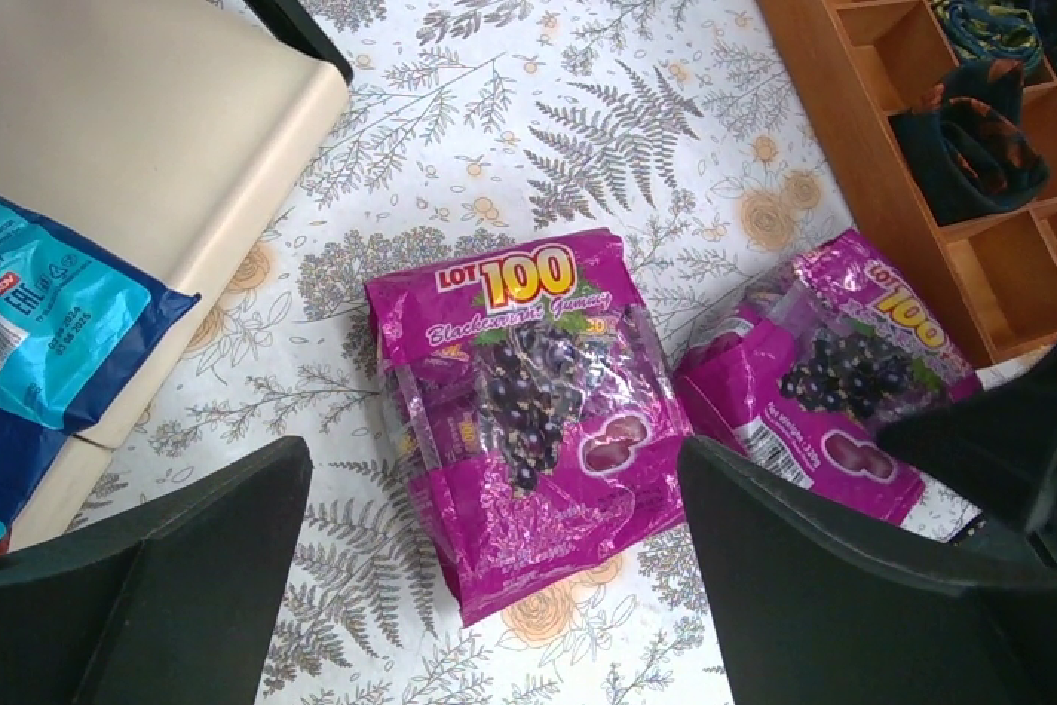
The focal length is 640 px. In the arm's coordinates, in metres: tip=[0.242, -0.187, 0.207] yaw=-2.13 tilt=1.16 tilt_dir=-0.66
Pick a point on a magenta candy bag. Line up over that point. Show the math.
Magenta candy bag: at (536, 419)
Going straight down, the gripper lands at: (429, 490)
Gap right in the image ≈ 0.048 m
Gap up in the image ≈ 0.033 m
Image right, in the arm's axes = (cos(yaw), sin(yaw)) = (cos(-2.13), sin(-2.13)) = (-0.531, -0.848)
Image up, in the arm's axes = (-sin(yaw), cos(yaw)) = (0.848, -0.531)
Move = gap right × image right + gap up × image up = 0.048 × (-0.531, -0.848) + 0.033 × (0.848, -0.531) = (0.002, -0.058) m
Goal = tip + move = (0.242, -0.187) + (0.002, -0.058) = (0.244, -0.245) m
Distance to move = √(0.002² + (-0.058)²) = 0.058 m
Already lined up (within 0.02 m)? 0.058 ≥ 0.02, so no
